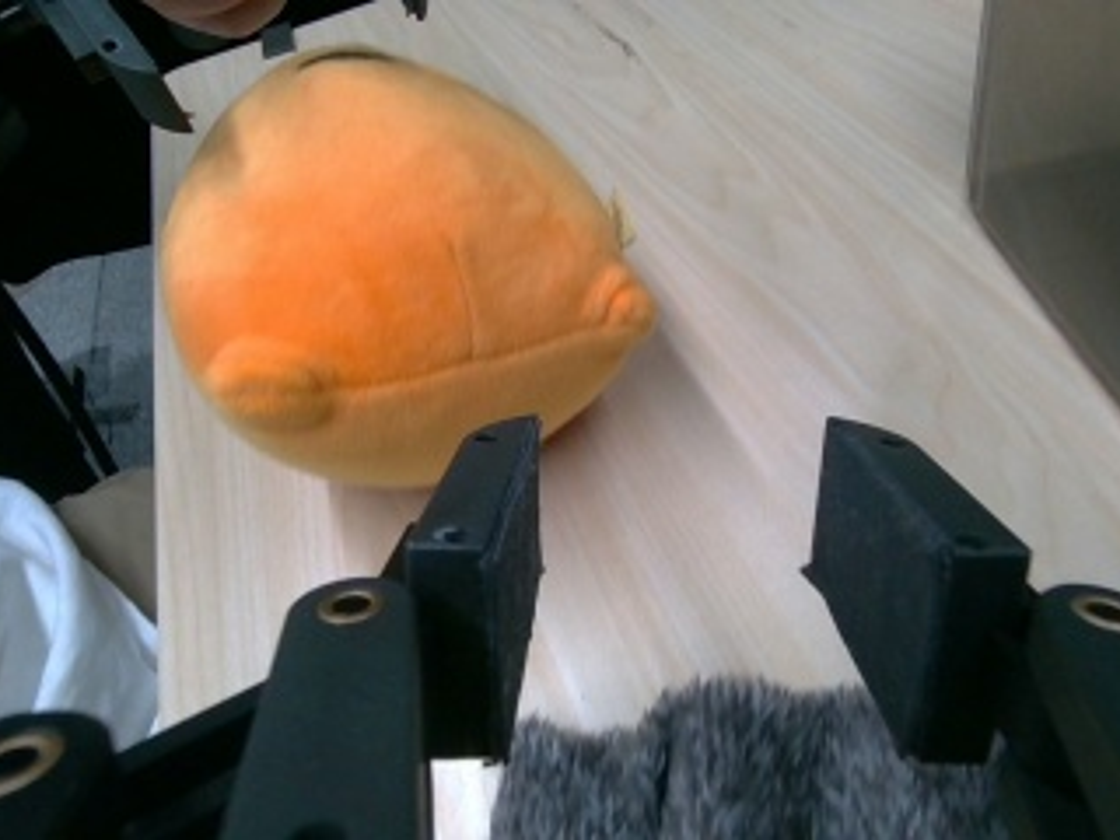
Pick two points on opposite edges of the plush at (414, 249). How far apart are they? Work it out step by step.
Real span ~ 11.1 cm
Edges: (236, 428), (533, 131)
Apparent span = sqrt((533 - 236)**2 + (428 - 131)**2) = 420 px
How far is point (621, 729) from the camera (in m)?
0.177
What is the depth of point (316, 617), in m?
0.066
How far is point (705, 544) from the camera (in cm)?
21.6
